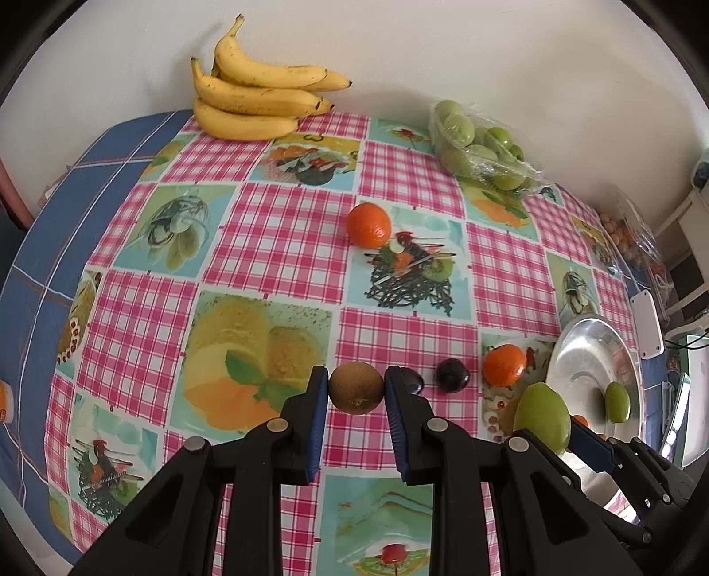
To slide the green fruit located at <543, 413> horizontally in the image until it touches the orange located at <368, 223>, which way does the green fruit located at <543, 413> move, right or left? left
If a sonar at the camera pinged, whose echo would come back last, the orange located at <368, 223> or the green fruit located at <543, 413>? the orange
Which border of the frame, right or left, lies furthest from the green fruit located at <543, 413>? left
